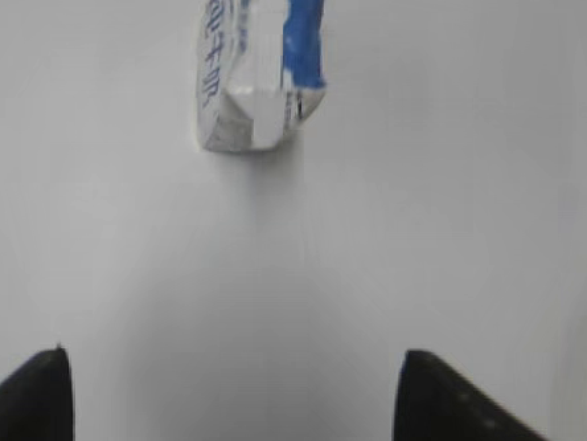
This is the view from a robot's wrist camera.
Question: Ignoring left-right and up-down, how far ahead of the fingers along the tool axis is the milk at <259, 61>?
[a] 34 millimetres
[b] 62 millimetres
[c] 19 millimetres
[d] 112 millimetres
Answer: [d] 112 millimetres

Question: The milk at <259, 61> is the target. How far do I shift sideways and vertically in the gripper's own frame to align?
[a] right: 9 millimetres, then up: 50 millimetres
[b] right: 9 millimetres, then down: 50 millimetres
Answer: [a] right: 9 millimetres, then up: 50 millimetres

